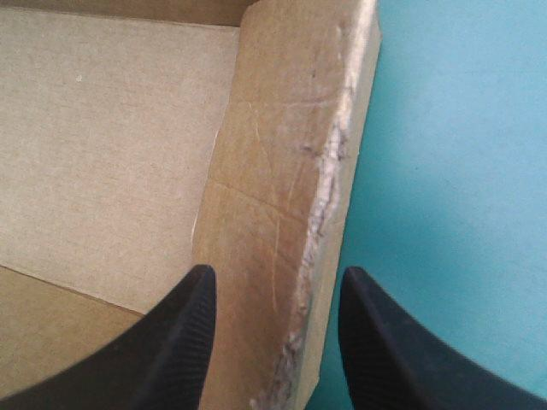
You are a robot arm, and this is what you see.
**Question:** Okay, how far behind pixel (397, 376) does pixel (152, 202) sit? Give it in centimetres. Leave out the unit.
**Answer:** 18

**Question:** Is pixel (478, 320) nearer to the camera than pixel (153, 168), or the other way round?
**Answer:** pixel (478, 320)

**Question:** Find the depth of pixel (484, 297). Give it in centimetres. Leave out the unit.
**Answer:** 20

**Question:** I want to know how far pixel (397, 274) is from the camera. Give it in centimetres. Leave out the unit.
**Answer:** 22

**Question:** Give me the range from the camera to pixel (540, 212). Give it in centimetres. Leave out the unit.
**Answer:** 20

